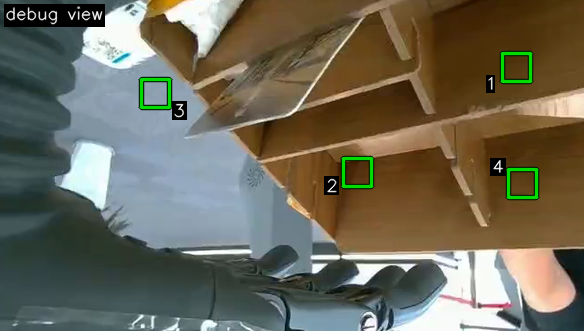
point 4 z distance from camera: 8 inches
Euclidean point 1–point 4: 3 inches
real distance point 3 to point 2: 78 inches
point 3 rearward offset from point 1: 76 inches
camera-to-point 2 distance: 11 inches
